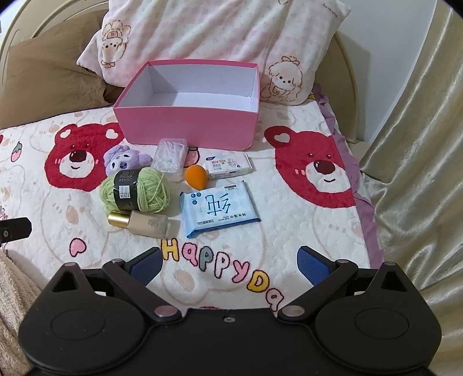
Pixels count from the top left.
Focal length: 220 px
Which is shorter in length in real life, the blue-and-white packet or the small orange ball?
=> The small orange ball
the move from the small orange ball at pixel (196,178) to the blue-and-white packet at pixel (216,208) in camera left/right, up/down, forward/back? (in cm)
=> Right: 3.5 cm / down: 5.2 cm / back: 1.4 cm
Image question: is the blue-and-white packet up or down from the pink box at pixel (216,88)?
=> Down
